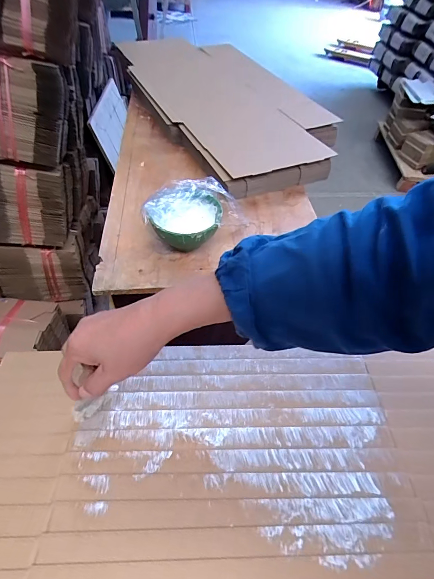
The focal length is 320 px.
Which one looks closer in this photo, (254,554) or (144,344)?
(144,344)

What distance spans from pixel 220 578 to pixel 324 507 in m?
0.131

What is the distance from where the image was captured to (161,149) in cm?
86.2

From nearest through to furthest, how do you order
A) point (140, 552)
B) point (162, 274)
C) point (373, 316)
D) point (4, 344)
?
point (373, 316), point (140, 552), point (162, 274), point (4, 344)

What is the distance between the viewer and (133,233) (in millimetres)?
641

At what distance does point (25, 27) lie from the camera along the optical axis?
0.719 m

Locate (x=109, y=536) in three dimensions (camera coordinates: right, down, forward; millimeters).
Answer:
(-111, 256, 330)

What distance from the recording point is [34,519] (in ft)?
1.110

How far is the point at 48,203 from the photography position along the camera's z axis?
35.40 inches

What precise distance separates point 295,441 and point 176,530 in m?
0.169

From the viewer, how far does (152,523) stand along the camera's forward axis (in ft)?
1.113

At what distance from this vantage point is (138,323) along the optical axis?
0.926 feet

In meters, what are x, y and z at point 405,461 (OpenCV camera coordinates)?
(0.234, 0.214, 0.396)

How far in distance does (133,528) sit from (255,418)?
182 mm

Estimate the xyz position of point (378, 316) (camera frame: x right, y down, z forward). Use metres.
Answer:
(0.133, 0.022, 0.262)

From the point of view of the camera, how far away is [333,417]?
0.431m

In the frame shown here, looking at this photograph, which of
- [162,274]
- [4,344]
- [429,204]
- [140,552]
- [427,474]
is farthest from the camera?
[4,344]

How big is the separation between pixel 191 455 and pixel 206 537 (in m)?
0.081

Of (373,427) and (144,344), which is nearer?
(144,344)

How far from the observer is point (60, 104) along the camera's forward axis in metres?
0.808

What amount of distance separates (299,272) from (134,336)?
15.4cm

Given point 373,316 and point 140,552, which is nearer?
point 373,316

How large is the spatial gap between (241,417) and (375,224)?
293 mm
